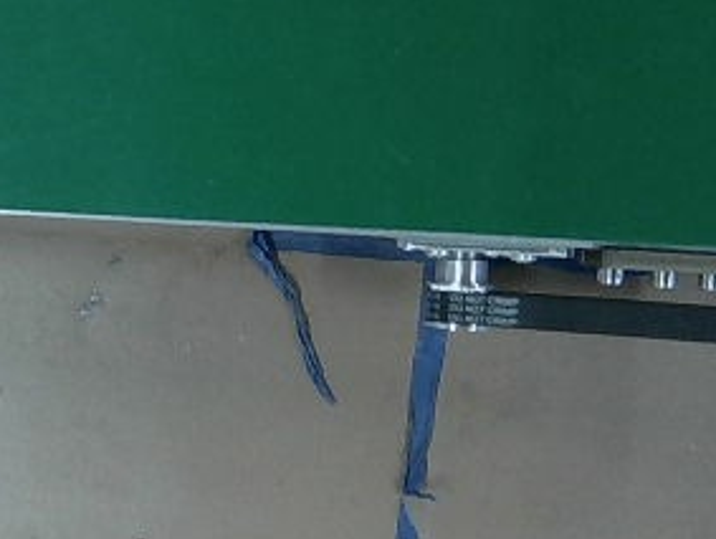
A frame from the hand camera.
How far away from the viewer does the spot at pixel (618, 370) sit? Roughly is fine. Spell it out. Sixteen inches.
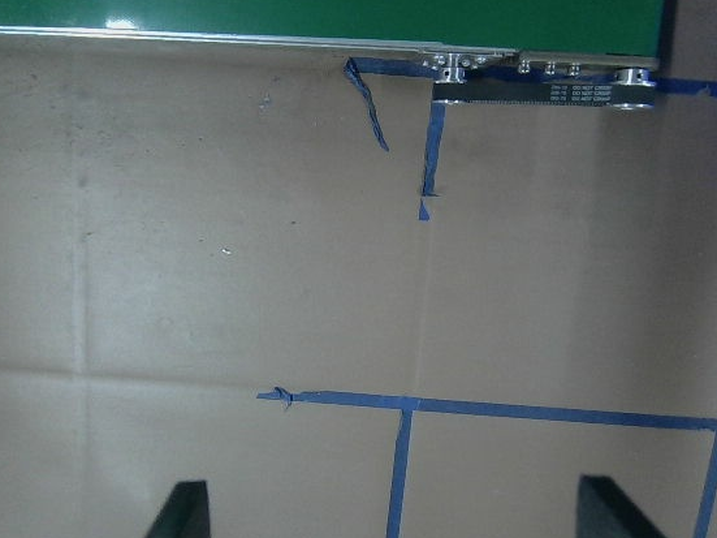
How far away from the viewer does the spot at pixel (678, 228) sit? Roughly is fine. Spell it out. Seventeen inches.
